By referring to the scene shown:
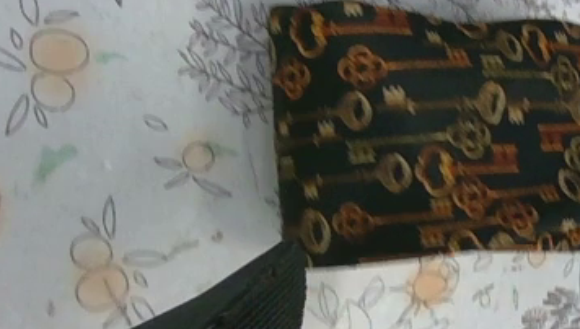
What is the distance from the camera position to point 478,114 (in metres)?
0.202

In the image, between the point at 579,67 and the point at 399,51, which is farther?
the point at 579,67

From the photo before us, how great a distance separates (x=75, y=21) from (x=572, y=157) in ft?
0.483

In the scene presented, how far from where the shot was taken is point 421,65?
198mm

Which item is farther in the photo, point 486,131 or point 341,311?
point 341,311

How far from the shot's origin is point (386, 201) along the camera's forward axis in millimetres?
193

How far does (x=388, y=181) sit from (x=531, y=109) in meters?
0.055

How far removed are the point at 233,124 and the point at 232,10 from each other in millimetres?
32

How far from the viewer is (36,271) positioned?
192mm

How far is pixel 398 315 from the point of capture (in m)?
0.233

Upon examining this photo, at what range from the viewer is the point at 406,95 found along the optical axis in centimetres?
19.5

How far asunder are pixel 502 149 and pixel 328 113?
0.182ft

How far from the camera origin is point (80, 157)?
19.4 centimetres

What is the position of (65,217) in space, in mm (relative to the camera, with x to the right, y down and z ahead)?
(-55, 13, 194)

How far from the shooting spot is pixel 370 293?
0.751 feet

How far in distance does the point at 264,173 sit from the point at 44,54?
0.064 metres

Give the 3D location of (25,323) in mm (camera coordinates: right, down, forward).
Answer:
(-64, 40, 192)

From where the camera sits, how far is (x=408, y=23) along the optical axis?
0.198 metres

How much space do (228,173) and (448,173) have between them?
62mm

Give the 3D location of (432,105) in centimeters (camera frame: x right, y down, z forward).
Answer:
(4.1, -1.7, 19.8)
